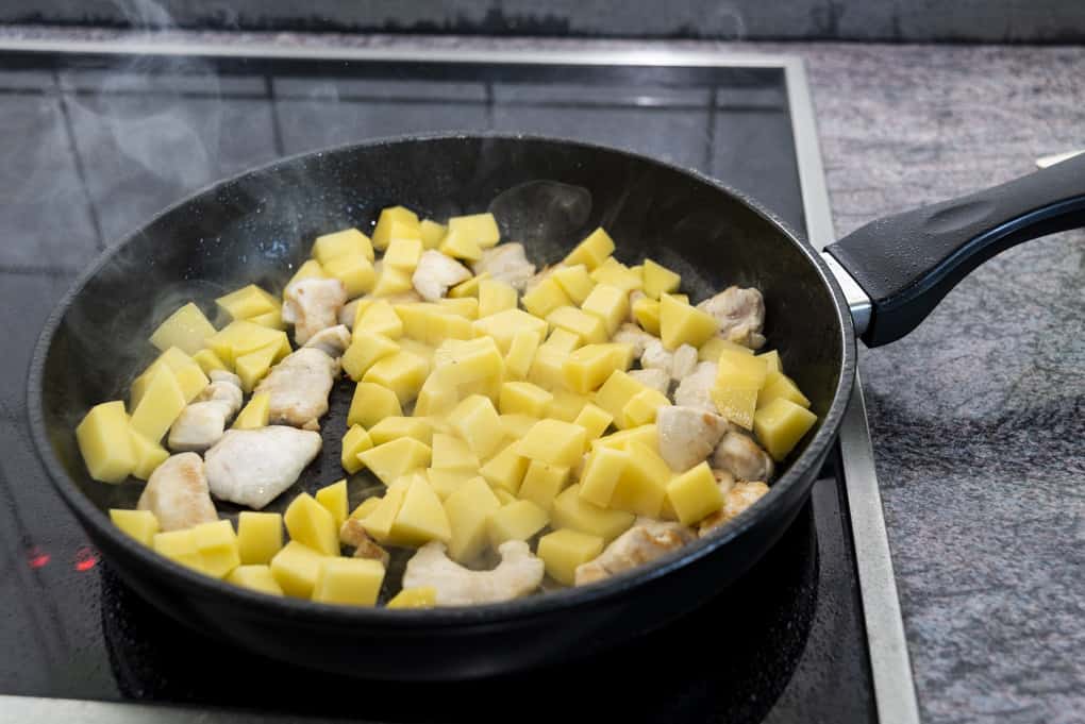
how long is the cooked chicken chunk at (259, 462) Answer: 45 millimeters
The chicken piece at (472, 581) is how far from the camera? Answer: 511 millimeters
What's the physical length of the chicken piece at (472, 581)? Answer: 47 millimeters
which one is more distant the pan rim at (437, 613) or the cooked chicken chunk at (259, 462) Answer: the cooked chicken chunk
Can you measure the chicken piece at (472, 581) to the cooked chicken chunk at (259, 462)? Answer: 104 millimeters
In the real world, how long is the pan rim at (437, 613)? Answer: 244 millimeters
